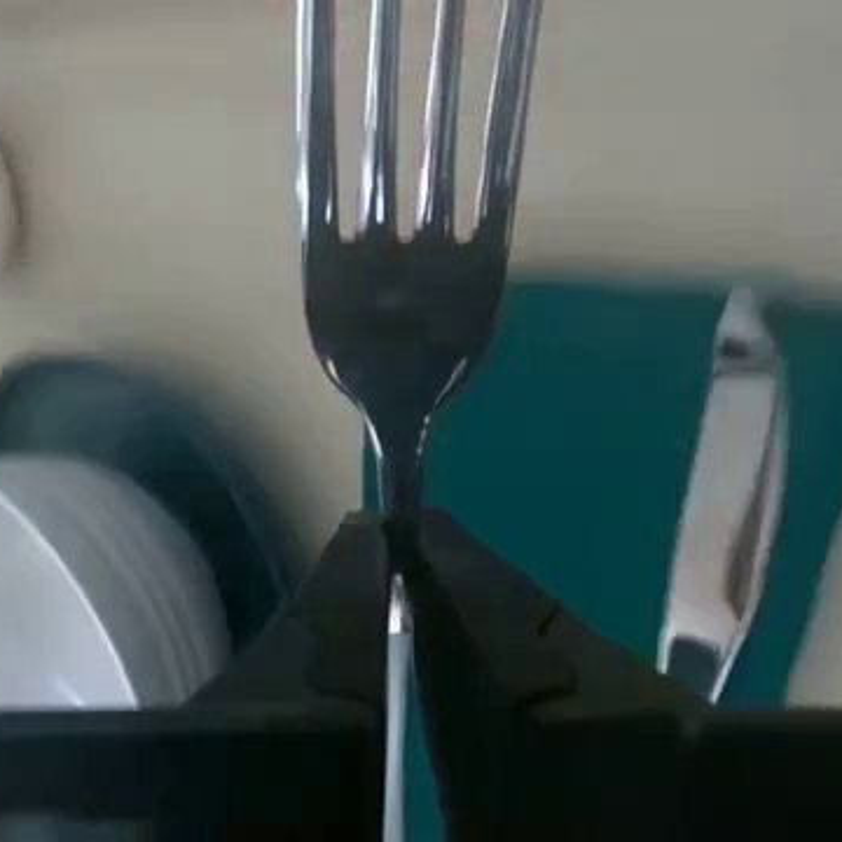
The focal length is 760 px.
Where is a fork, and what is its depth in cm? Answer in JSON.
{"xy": [398, 293], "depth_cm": 9.7}
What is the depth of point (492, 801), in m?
0.069
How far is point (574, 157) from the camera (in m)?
0.177
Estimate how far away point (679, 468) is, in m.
0.180
